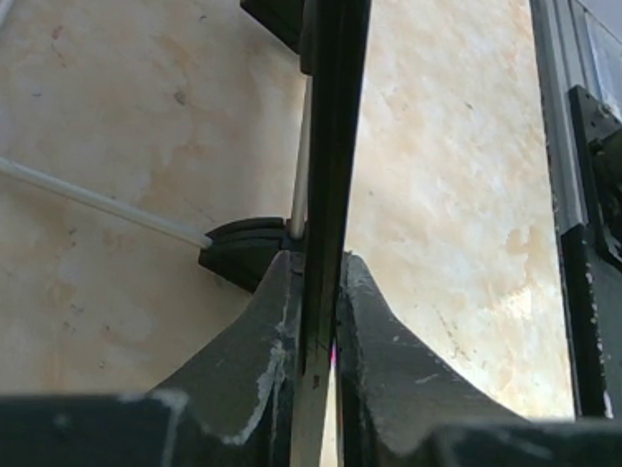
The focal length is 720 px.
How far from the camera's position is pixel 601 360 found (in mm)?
421

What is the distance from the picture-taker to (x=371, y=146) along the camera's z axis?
38.7 cm

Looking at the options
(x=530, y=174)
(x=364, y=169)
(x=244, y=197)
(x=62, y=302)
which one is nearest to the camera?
(x=62, y=302)

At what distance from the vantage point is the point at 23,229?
0.232 m

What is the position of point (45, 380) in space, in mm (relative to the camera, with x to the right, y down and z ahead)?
(-78, 43, 214)

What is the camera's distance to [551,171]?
1.753ft

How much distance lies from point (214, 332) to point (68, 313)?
5.4 centimetres

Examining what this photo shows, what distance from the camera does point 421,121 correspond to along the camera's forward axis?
17.15 inches

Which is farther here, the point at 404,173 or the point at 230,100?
the point at 404,173

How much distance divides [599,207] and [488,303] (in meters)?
0.182

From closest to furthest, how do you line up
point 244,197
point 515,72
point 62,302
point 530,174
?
1. point 62,302
2. point 244,197
3. point 530,174
4. point 515,72

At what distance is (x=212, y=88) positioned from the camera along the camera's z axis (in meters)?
0.324

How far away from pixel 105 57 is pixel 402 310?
0.570ft

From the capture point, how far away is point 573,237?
1.604 feet

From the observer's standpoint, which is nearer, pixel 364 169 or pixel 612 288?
pixel 364 169

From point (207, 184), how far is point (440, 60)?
26.5cm

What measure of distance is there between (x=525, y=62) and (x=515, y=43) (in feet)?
0.064

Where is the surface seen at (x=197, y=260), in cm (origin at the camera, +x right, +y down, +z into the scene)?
(-4.3, 1.0, 27.2)

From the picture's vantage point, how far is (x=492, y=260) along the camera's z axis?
412mm

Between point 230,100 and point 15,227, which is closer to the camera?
point 15,227

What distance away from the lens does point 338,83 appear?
0.285 feet

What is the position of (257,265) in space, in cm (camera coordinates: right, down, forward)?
(-2.0, 1.2, 26.9)

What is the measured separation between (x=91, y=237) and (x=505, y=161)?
319 millimetres
